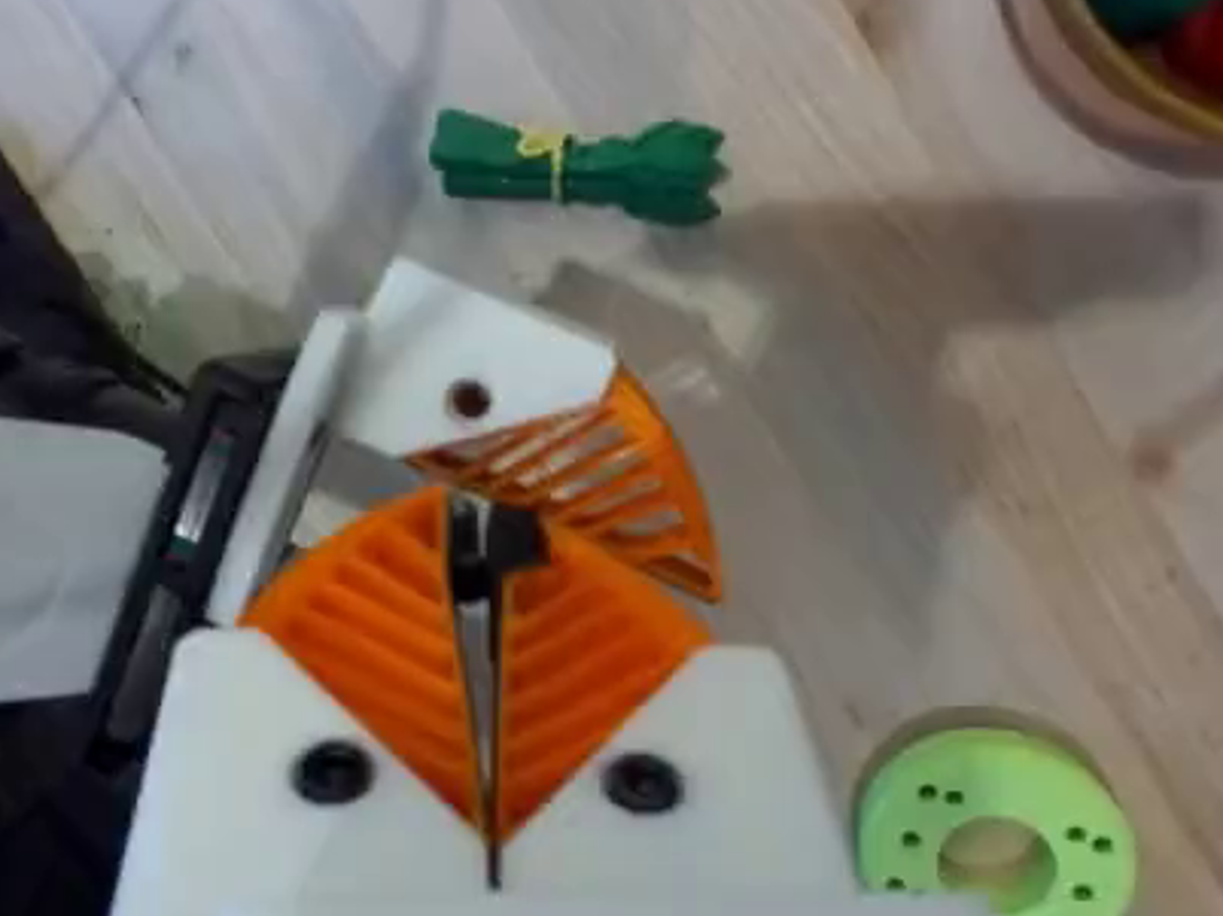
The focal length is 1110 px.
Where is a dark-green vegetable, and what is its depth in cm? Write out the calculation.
Position in the image: (576, 159)
Opposite edges: (429, 163), (724, 175)
Size in pixels = √((724 − 429)² + (175 − 163)²) = 295 px
Physical size ≈ 9.9 cm
Distance = focal length × physical size / size in pixels = 1110 × 9.9 / 295 = 37.3 cm
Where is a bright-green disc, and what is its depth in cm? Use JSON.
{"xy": [993, 844], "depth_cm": 39.5}
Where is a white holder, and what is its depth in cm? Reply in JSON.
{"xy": [409, 351], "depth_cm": 23.3}
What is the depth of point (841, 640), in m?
0.402
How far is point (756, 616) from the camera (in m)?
0.408
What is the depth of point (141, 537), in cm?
23.6
